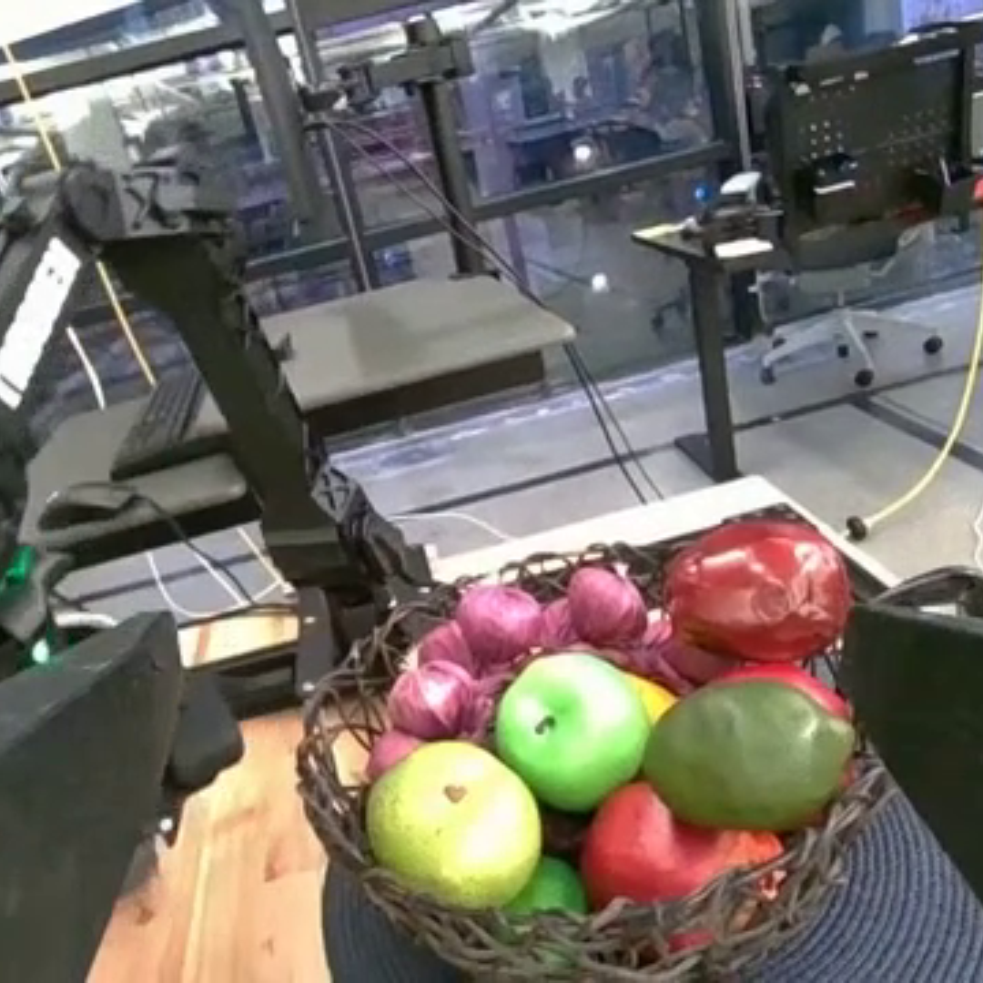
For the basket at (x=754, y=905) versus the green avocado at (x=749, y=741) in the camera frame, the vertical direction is down.
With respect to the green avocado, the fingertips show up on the left side of the frame.
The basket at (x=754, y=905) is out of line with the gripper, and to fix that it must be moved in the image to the left.
